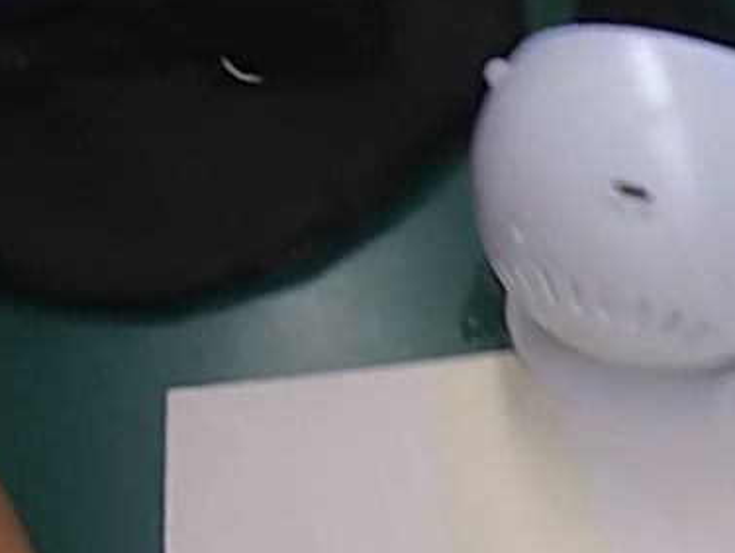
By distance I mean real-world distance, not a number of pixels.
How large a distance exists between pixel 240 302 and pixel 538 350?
0.357 ft

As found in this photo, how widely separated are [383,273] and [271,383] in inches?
2.43

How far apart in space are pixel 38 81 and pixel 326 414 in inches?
7.54

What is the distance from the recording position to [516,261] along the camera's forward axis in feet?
1.09

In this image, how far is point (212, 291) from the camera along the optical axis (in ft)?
1.43

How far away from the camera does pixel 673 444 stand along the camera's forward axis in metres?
0.39

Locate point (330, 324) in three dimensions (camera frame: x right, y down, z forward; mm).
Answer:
(-13, 17, 415)

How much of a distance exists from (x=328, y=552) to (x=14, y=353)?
0.13 meters

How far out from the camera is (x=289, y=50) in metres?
0.48

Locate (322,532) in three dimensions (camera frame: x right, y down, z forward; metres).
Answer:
(-0.015, 0.087, 0.407)

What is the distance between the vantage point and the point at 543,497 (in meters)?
0.40

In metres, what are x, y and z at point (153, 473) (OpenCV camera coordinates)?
(-0.074, 0.068, 0.408)

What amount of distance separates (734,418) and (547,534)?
7.2 cm

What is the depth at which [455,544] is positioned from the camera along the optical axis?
1.329 ft

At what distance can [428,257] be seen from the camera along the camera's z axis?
1.410ft

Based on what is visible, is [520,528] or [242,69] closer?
[520,528]

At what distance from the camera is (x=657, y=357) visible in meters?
0.35

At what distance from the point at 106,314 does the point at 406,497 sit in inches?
4.86

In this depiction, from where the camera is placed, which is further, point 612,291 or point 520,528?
point 520,528

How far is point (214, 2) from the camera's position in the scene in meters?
0.47

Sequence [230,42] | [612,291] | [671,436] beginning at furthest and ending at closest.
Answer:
[230,42] → [671,436] → [612,291]

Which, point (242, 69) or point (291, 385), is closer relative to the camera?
point (291, 385)

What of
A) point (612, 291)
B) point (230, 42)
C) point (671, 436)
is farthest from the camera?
point (230, 42)
